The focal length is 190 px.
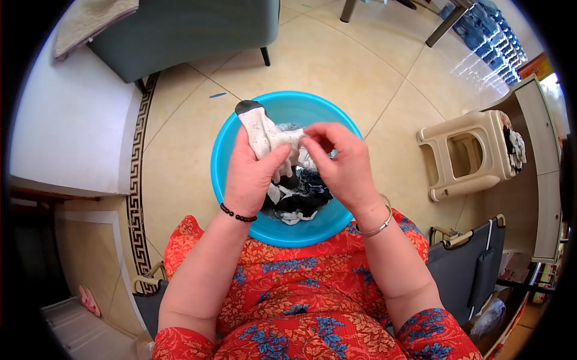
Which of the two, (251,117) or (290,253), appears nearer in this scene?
(251,117)

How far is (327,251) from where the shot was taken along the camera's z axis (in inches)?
15.39

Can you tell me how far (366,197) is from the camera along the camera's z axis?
0.21m

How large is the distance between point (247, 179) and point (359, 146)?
0.14m

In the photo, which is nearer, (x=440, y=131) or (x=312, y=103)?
(x=312, y=103)

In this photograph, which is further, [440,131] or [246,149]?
[440,131]

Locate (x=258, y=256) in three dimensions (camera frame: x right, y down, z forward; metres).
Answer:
(-0.071, 0.157, 0.359)

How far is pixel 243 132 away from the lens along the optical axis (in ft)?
0.80

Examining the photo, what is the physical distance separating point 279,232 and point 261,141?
0.831 ft

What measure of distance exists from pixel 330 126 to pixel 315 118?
223mm

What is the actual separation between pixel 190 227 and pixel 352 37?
1.28 metres

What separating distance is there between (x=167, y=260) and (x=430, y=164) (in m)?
1.09

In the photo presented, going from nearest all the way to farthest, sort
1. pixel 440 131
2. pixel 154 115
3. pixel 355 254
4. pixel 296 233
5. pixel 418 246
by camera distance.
pixel 418 246
pixel 355 254
pixel 296 233
pixel 440 131
pixel 154 115

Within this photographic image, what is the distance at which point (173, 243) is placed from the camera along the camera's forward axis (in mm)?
280

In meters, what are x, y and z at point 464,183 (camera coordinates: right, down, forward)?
(0.824, 0.010, 0.601)

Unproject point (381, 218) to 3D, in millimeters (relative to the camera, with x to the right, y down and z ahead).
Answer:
(118, 49, 222)

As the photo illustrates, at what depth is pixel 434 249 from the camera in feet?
1.54

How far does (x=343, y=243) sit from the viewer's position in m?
0.38

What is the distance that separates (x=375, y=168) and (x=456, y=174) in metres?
0.54

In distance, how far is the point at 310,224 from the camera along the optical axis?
0.46m

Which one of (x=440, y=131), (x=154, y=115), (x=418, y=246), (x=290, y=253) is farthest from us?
(x=154, y=115)

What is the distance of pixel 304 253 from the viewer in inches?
15.61

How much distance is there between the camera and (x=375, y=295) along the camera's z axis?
30.4 centimetres
